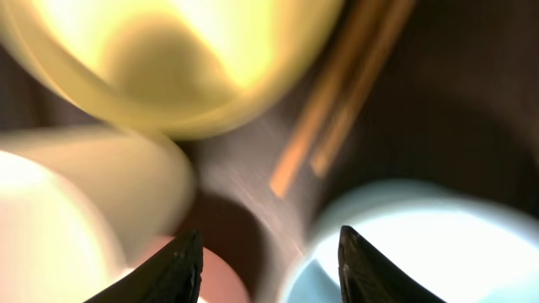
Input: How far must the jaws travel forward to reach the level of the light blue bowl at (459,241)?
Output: roughly 42 millimetres
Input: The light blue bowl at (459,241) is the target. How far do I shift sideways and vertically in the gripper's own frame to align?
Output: right by 104 millimetres; down by 35 millimetres
